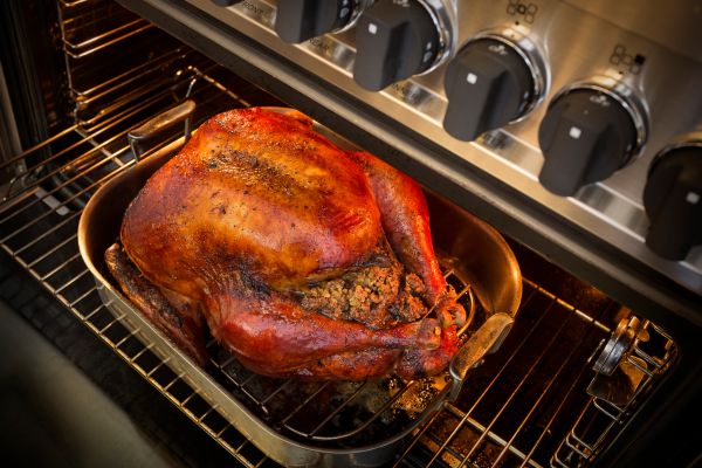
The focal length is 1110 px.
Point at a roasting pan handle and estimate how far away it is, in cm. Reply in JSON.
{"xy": [477, 349], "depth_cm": 99.6}
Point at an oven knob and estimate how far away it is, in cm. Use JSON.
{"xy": [675, 200], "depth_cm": 72.5}
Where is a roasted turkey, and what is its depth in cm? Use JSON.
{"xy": [288, 255], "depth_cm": 103.8}
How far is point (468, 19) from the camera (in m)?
0.788
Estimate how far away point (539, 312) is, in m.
1.225
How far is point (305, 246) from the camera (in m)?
1.031
